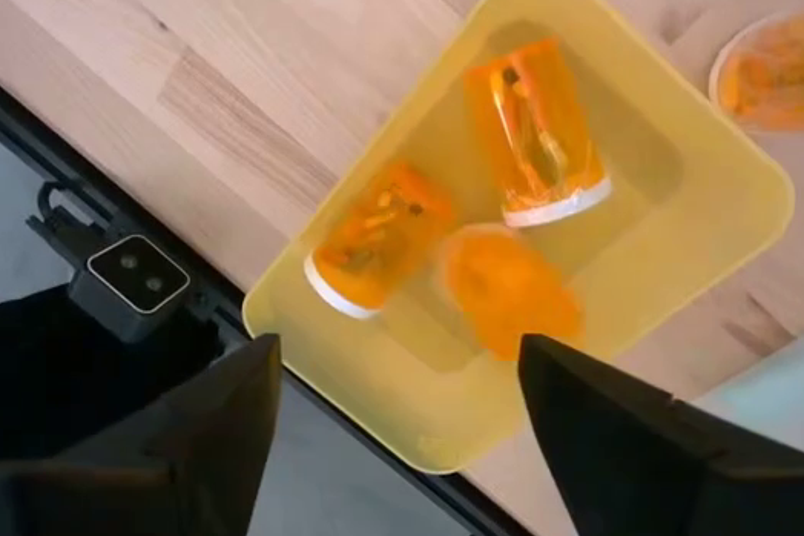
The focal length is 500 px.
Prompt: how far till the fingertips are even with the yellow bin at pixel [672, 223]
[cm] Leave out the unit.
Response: 12.9

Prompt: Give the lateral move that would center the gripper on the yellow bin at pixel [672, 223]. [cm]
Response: 13.4 right

